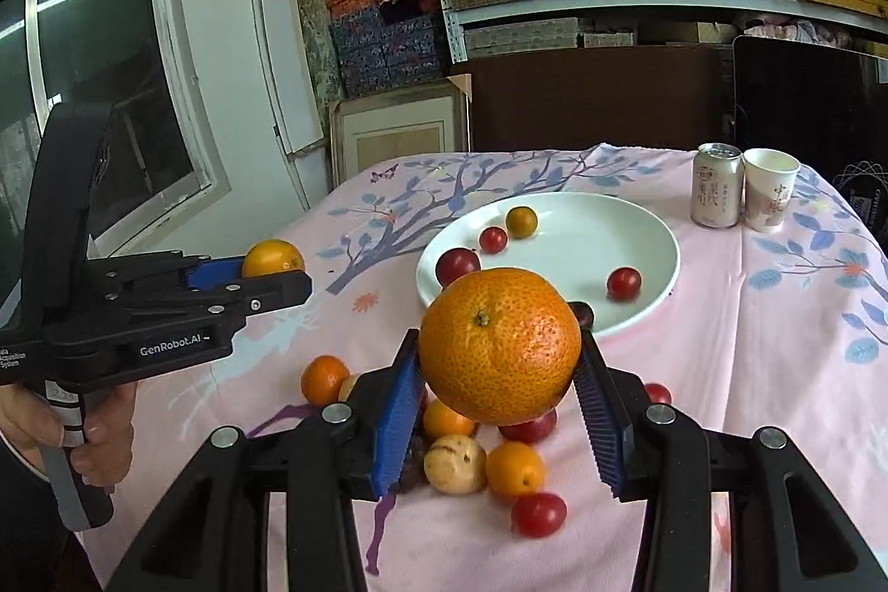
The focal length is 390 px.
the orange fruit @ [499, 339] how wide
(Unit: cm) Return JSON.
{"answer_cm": 4.3}
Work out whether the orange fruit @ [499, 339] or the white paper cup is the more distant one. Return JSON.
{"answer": "white paper cup"}
